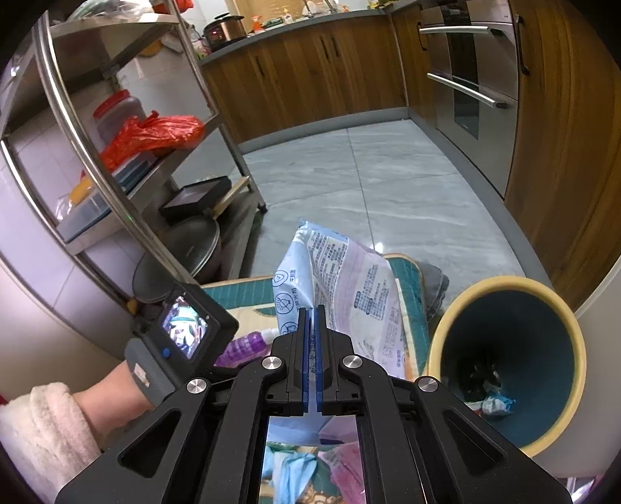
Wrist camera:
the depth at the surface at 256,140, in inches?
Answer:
59.7 inches.
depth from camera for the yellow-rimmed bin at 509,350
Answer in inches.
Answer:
12.2 inches.
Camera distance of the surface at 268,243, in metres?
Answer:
0.856 metres.
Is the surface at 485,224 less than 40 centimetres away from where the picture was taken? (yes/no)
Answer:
No.
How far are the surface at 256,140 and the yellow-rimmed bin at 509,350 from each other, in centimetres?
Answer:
170.6 centimetres.
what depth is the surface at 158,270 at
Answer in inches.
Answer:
22.3 inches.
